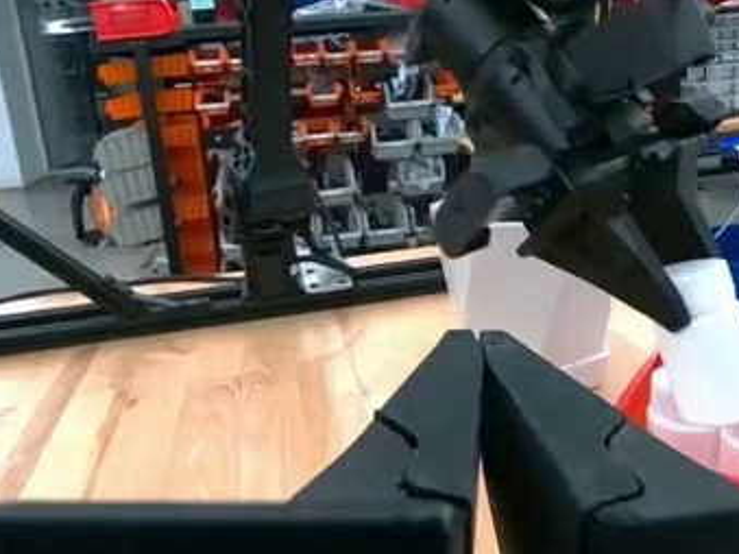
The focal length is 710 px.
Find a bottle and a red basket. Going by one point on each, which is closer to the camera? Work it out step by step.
Bottle: at (709, 354), depth ≈ 33.0 cm
Red basket: at (136, 16), depth ≈ 252.1 cm
Compare the depths: 33.0 < 252.1
Closer: bottle
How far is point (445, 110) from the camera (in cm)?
236.8
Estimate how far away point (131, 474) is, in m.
0.461
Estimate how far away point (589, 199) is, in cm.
30.7
